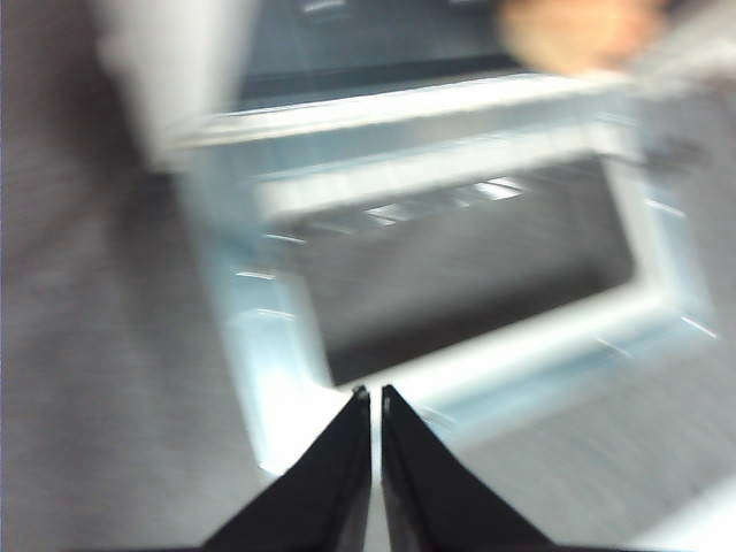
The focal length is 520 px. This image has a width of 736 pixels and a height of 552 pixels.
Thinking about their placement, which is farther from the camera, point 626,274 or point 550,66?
point 626,274

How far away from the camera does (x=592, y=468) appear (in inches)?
13.79

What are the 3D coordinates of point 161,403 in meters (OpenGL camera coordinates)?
(-0.106, -0.062, -0.259)

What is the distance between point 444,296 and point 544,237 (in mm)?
88

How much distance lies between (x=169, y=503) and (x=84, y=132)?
7.37 inches

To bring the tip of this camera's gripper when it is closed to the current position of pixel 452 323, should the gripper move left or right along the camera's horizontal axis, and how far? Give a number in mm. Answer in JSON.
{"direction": "right", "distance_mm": 46}

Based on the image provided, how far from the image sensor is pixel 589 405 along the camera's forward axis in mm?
355

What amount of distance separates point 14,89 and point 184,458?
19.8cm

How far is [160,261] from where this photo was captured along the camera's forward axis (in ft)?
0.875

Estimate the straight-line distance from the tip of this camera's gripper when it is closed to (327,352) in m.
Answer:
0.170

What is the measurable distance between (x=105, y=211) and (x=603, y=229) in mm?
316

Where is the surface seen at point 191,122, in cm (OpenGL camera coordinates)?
(-6.9, 5.8, -19.7)

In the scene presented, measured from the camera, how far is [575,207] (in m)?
0.366

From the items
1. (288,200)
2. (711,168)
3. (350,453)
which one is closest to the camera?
(350,453)

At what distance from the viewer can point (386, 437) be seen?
0.097m

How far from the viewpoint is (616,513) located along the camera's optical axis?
0.353 m

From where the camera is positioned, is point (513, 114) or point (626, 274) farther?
point (626, 274)

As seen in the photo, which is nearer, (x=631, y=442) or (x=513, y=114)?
(x=513, y=114)

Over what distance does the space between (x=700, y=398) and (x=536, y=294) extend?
6.53 inches

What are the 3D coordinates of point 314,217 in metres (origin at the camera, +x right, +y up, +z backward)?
(-0.036, 0.034, -0.299)

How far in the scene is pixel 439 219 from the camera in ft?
1.074

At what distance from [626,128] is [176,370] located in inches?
13.90

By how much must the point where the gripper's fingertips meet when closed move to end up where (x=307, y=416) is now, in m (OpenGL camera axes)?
(-0.037, -0.044, -0.149)

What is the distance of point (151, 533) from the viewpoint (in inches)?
9.87

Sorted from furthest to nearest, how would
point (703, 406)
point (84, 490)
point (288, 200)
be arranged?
point (703, 406), point (288, 200), point (84, 490)

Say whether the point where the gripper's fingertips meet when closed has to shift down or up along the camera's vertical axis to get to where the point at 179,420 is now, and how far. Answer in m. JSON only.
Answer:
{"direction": "down", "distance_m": 0.042}

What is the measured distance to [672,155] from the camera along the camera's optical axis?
0.409 m
